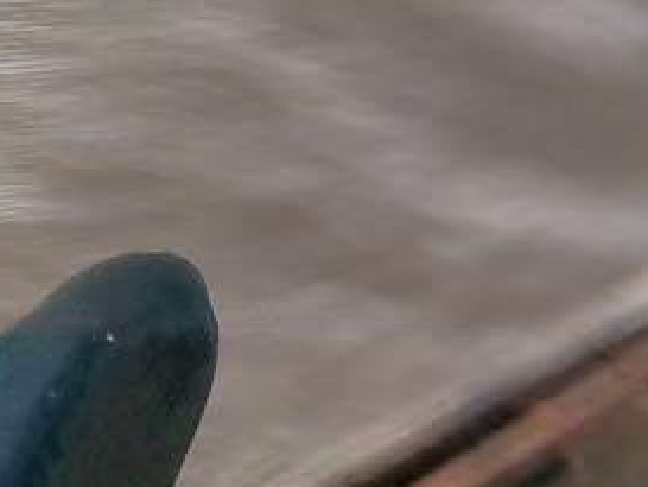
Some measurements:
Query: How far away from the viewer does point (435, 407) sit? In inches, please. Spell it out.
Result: thirteen inches
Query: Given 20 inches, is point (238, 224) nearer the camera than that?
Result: yes
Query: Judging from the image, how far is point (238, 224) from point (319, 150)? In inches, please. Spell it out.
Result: one inch
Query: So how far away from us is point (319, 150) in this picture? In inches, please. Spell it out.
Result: ten inches
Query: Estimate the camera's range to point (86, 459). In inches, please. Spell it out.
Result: three inches
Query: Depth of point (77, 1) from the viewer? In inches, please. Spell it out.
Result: eight inches
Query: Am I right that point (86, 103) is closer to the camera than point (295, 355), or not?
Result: yes
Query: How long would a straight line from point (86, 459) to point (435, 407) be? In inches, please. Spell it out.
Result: eleven inches
